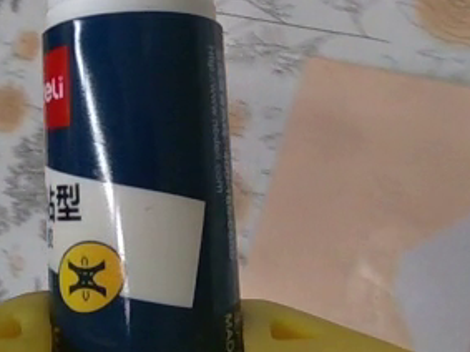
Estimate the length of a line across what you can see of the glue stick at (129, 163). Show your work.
Real size ≈ 2.3 cm
Opposite edges: (47, 166), (230, 161)
Size in the image = √((230 - 47)² + (166 - 161)²) = 183 px
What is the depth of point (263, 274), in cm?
29.0
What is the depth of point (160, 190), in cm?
7.5
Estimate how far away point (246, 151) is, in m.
0.307
